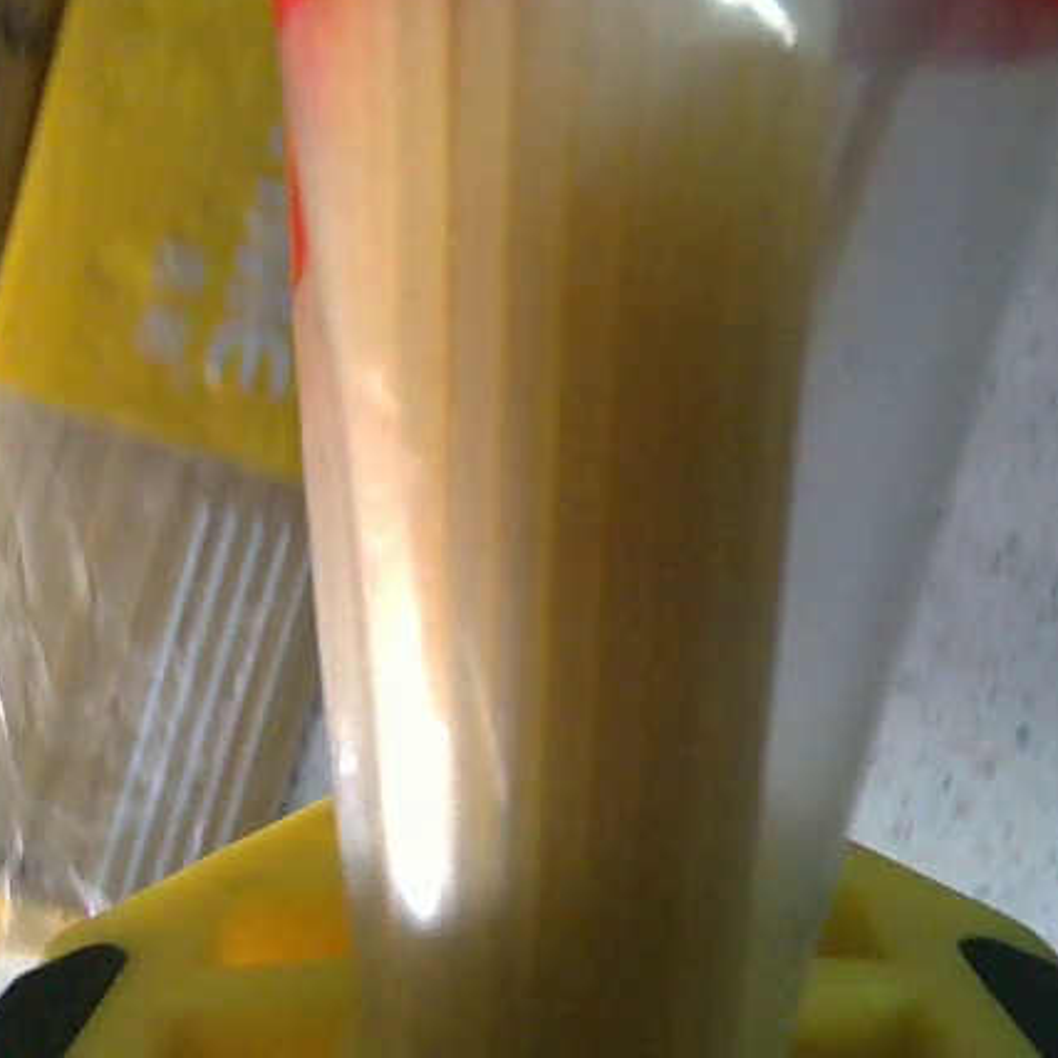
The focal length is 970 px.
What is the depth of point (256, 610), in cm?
20.2
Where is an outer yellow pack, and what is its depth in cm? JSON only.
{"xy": [105, 699], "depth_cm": 20.0}
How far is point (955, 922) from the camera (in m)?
0.064
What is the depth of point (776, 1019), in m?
0.057
